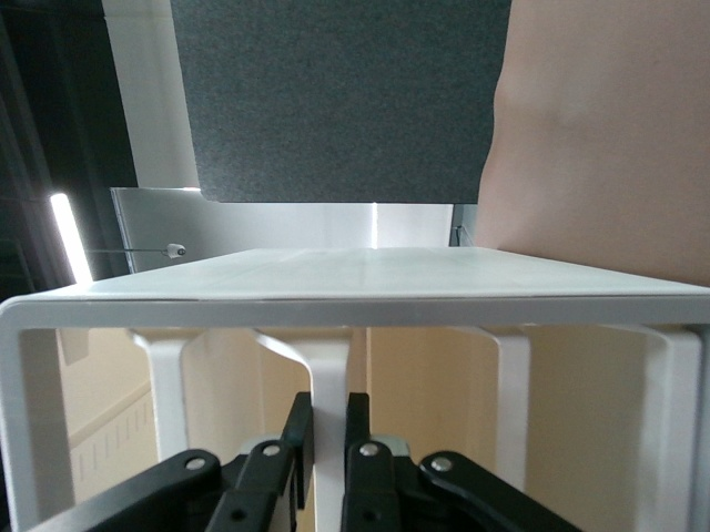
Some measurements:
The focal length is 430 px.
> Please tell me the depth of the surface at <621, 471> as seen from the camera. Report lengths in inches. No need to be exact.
about 8 in
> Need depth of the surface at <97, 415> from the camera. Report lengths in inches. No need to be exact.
about 8 in
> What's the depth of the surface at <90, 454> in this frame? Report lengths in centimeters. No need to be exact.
about 21 cm
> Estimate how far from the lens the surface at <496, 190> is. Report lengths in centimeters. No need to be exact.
about 51 cm
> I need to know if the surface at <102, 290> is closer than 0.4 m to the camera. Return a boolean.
true
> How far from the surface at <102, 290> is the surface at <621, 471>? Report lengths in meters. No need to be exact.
about 0.25 m
